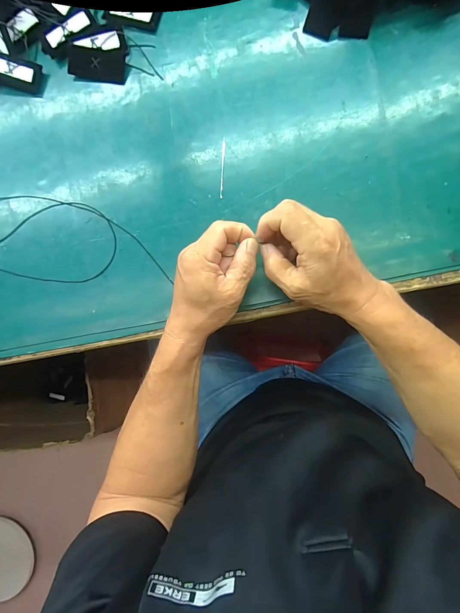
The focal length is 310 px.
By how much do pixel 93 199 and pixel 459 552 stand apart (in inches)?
18.51

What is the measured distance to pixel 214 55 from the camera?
0.379 m

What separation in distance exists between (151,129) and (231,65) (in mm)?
123

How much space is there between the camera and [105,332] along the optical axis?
382mm

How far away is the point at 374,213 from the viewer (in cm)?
35.3

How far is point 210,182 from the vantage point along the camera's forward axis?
1.221 feet

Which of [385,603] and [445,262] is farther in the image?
[445,262]

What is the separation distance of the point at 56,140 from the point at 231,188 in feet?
0.771

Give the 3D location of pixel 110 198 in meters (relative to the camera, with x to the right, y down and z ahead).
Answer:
(-0.148, -0.134, 0.387)

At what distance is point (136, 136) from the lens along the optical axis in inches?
15.24

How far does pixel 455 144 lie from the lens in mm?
345

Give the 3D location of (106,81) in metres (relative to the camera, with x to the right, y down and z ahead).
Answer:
(-0.155, -0.283, 0.393)

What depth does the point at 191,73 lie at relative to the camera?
38.3 cm

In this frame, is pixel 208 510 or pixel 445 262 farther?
pixel 445 262

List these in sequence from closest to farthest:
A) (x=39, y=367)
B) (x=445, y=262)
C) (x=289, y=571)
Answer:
(x=289, y=571)
(x=445, y=262)
(x=39, y=367)

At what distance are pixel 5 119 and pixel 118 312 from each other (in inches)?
11.80

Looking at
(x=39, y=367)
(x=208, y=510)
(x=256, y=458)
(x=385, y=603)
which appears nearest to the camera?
(x=385, y=603)

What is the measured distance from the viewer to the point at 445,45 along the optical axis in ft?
1.152

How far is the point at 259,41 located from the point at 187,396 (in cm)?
42.4

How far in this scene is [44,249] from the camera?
394 millimetres

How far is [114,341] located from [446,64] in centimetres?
49.3

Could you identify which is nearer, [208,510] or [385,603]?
[385,603]

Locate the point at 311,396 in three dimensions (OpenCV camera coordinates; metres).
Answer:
(0.117, 0.128, 0.447)
